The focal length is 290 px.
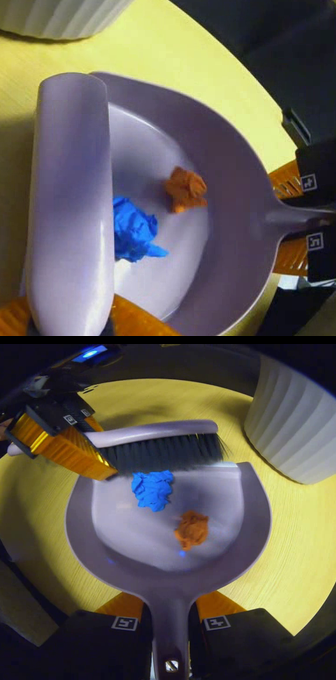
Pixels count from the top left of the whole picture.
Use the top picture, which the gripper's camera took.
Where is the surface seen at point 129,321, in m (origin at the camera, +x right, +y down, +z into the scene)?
(-0.010, 0.071, 0.099)

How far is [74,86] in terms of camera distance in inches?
4.70

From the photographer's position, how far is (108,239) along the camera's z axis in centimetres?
10.2

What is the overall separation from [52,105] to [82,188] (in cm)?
4.4

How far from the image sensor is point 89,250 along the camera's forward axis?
9.5 cm

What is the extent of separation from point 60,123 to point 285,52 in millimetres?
918

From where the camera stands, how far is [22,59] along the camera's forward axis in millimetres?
173

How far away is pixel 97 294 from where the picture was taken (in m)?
0.091

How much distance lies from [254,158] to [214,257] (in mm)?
95

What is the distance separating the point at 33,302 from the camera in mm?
83

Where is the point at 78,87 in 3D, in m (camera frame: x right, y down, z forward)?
(-0.039, -0.043, 0.120)

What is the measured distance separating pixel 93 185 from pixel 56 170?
16 millimetres

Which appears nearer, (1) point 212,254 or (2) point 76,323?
(2) point 76,323

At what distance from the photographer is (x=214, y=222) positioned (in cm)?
23.4

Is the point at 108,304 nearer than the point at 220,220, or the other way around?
the point at 108,304

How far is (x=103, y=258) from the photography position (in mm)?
97

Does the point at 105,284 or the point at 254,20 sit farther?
the point at 254,20
